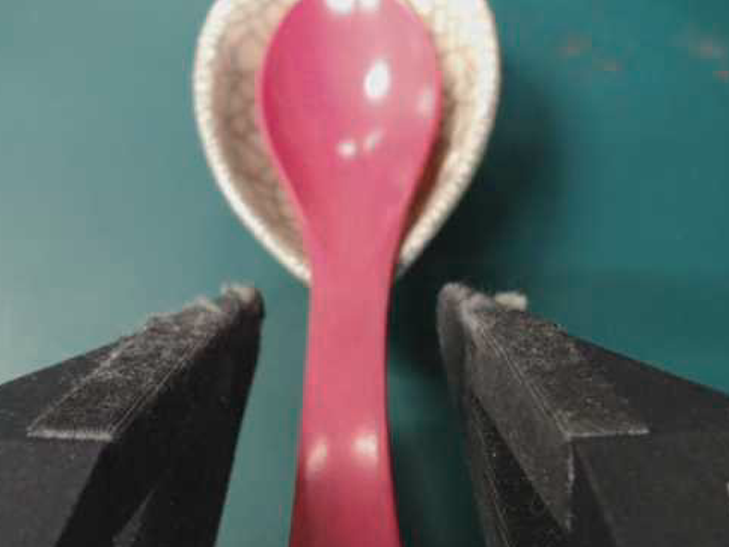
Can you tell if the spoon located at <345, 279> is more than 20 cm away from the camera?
No
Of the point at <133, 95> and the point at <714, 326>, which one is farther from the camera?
The point at <133, 95>
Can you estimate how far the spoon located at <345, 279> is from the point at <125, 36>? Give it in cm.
11.4 cm
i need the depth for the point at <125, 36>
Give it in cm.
24.4 cm
